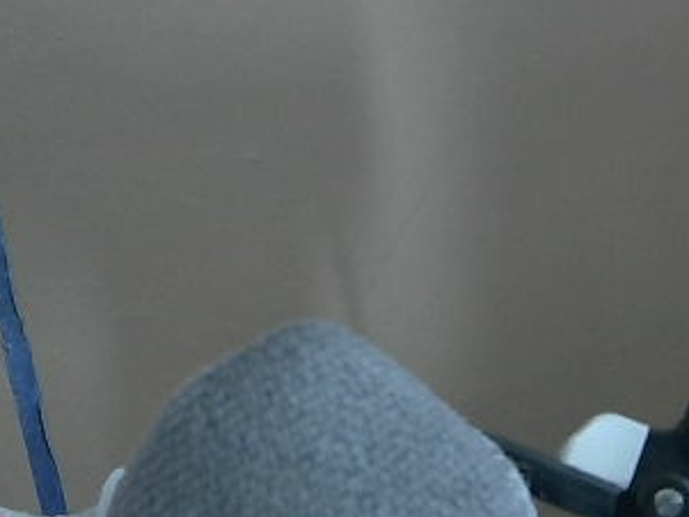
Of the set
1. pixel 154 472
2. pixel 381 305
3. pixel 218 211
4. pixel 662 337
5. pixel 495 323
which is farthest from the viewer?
pixel 662 337

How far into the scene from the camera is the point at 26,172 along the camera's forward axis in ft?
1.21

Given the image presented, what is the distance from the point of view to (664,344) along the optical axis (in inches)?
23.36

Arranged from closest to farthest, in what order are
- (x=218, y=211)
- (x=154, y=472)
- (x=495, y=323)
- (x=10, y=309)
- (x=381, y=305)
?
1. (x=154, y=472)
2. (x=10, y=309)
3. (x=218, y=211)
4. (x=381, y=305)
5. (x=495, y=323)

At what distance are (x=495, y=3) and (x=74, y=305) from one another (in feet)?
0.75

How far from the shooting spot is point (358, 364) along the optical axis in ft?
0.55

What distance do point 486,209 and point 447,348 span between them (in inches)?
2.66

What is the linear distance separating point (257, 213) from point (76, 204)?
0.08m

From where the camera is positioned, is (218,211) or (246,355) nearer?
(246,355)

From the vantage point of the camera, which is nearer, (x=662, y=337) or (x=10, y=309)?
(x=10, y=309)

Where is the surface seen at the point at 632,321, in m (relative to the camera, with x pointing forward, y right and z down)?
(0.574, 0.152, 0.033)

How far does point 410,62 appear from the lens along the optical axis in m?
0.45

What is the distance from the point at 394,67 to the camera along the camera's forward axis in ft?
1.48

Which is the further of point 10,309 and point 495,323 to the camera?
point 495,323

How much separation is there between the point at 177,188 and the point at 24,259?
0.211 ft

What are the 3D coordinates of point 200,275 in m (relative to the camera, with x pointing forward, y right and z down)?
(0.417, -0.057, 0.007)

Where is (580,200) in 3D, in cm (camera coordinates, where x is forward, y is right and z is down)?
(53.1, 11.6, -2.9)

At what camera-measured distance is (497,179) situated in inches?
19.59

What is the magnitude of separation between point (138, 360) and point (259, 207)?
0.08 metres

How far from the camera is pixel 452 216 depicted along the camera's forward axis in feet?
1.59

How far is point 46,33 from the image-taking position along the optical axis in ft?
1.19

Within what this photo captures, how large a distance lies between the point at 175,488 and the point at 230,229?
0.26 m

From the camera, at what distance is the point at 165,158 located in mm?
398
